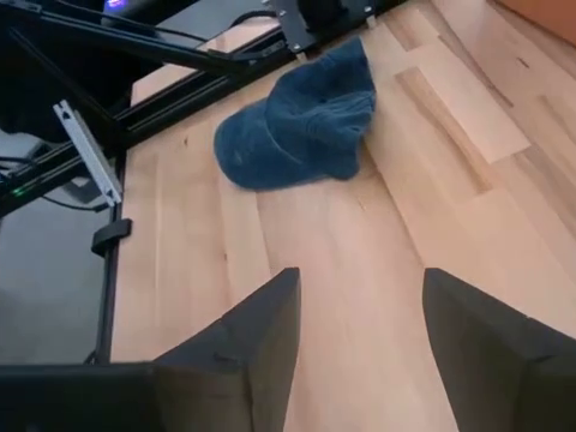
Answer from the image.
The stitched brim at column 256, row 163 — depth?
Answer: 43.1 centimetres.
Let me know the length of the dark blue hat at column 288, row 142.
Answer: 18.8 centimetres.
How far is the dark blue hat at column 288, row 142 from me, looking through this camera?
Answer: 40.9 centimetres.
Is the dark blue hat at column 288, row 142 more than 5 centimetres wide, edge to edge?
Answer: Yes.
